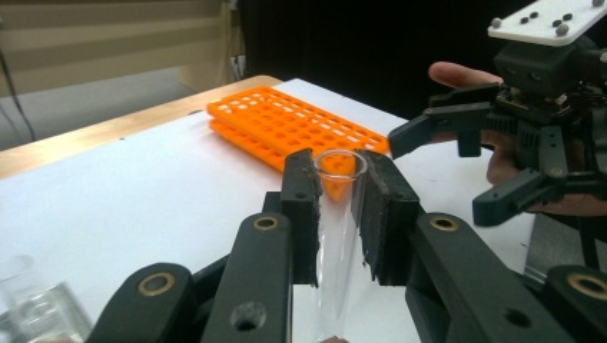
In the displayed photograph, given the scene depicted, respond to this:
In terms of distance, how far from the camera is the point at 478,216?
0.173 meters

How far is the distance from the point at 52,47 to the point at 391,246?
5.308 ft

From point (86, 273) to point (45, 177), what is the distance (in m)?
0.165

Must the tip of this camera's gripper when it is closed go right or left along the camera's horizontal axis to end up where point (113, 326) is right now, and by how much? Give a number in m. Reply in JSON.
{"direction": "left", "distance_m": 0.040}

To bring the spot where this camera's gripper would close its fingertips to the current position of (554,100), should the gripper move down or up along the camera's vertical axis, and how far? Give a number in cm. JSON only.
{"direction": "up", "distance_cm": 5.3}

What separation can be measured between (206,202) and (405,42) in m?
0.976

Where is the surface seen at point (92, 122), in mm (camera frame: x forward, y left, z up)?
(1666, 1134, 263)

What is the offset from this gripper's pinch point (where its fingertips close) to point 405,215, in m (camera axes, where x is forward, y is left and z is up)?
(-0.036, -0.015, -0.004)

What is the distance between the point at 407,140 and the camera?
25.6 cm

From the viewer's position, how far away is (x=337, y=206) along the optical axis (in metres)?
0.089

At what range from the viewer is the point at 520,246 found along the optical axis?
33.6 cm

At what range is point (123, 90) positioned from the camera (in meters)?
2.029

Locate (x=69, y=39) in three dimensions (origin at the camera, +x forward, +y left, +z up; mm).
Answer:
(1258, 951, 539)

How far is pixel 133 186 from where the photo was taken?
357 millimetres

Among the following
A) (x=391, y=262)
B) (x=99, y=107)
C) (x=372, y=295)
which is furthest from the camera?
(x=99, y=107)

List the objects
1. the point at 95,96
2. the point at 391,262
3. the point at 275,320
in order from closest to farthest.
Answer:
the point at 275,320, the point at 391,262, the point at 95,96

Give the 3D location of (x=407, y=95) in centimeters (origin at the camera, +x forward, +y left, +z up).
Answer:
(113.0, -38.5, 27.7)

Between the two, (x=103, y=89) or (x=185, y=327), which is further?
(x=103, y=89)

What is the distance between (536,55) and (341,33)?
3.728ft

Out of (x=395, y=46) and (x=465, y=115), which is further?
(x=395, y=46)

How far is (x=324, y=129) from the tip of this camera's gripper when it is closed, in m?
0.311

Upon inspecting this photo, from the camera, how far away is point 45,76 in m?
1.250

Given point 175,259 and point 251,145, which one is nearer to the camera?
point 175,259

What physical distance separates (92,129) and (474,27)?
99.9cm

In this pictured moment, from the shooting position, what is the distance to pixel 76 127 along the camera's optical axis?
160.2 centimetres

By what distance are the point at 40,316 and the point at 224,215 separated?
16.5 centimetres

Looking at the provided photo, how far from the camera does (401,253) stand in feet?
0.264
